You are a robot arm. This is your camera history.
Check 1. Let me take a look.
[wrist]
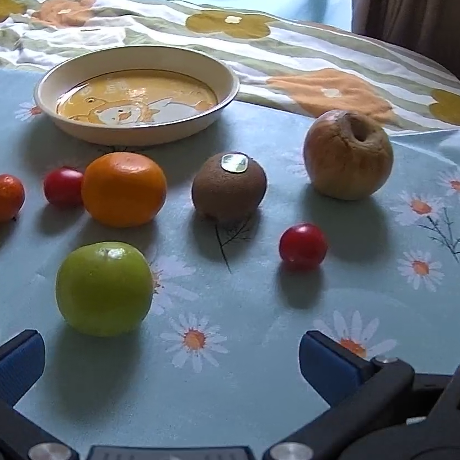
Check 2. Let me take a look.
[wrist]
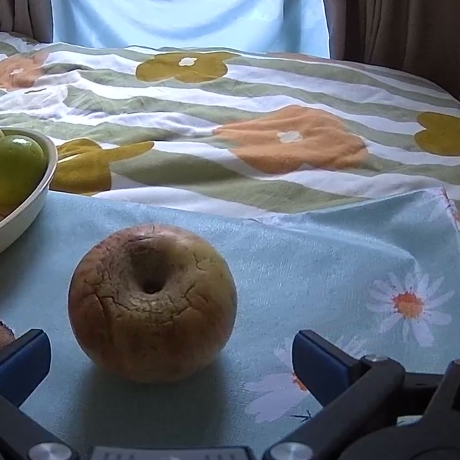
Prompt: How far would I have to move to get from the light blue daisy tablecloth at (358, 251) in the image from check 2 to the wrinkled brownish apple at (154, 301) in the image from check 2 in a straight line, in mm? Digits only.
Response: 151

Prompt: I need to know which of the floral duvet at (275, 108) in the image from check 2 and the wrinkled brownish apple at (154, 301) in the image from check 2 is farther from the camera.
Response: floral duvet

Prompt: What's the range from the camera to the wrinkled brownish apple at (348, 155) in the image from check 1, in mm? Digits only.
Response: 268

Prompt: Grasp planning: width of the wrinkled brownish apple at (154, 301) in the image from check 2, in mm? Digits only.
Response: 70

